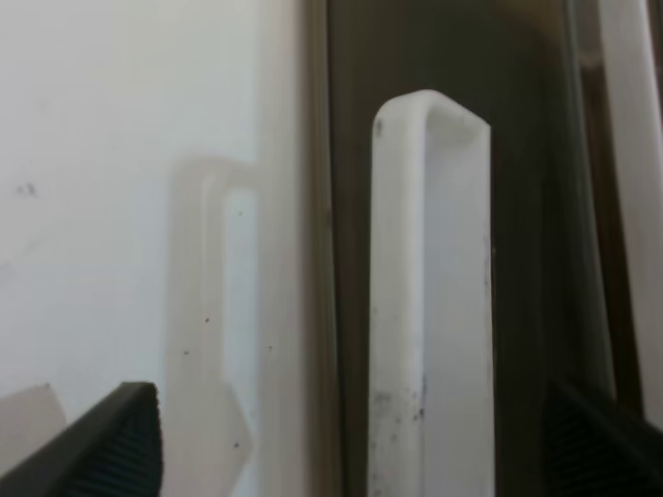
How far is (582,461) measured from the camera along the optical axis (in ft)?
0.327

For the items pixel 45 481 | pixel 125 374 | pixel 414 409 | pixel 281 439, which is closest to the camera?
pixel 45 481

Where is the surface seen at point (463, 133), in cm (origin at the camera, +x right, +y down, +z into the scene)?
(3.2, -2.9, 15.1)

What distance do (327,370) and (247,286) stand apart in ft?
0.132

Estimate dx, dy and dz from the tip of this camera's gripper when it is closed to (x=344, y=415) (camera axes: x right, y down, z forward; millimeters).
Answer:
(0, 20, 74)

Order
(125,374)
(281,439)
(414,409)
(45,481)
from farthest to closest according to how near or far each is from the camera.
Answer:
(281,439) > (125,374) > (414,409) > (45,481)

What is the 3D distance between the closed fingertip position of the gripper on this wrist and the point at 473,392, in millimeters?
43

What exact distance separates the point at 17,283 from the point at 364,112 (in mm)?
120

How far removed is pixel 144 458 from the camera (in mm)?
109

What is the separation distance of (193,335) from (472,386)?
72 millimetres

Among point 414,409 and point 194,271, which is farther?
point 194,271

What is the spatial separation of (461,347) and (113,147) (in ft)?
0.320

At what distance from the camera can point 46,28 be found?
145 mm

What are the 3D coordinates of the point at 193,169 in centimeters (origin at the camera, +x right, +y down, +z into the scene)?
(-3.7, -2.3, 17.0)

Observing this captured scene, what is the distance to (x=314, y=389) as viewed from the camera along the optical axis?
19.2cm

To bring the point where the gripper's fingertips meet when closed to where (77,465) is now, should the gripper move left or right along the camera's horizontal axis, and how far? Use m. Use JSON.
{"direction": "left", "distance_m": 0.040}

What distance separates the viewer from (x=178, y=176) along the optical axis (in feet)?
0.545

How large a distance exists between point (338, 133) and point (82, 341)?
105mm

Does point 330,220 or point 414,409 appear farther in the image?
point 330,220

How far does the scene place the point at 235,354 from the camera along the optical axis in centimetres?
17.2

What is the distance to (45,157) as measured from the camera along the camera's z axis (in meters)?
0.140

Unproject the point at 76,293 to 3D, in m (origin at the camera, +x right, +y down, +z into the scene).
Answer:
(-0.057, 0.009, 0.141)

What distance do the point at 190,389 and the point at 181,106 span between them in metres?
0.076

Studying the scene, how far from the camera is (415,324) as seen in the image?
0.411 feet

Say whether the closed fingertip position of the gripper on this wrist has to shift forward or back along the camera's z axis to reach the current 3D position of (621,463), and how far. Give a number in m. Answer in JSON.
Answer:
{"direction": "back", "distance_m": 0.032}

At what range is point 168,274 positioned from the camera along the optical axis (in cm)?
16.0
